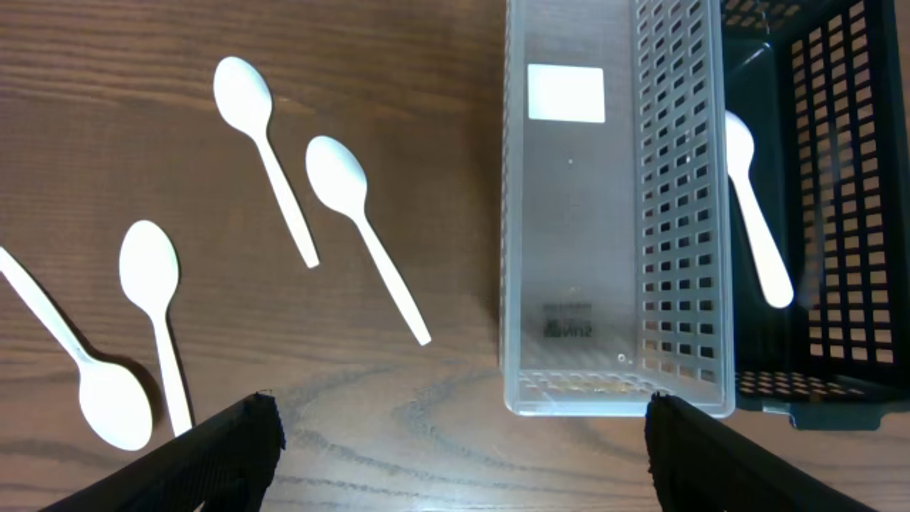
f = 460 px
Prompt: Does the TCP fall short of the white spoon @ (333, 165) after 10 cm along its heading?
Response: Yes

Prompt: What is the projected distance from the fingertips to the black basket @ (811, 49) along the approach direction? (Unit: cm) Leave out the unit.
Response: 30.6

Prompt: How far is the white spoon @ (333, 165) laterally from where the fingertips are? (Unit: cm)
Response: 9.1 to the left

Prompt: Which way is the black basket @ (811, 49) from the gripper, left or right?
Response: right

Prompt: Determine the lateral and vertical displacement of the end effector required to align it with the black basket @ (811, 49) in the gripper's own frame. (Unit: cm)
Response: 26.4 to the right, 6.1 up

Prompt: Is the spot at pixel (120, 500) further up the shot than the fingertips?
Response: No

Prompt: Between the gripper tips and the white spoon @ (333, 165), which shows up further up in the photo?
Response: The white spoon @ (333, 165)

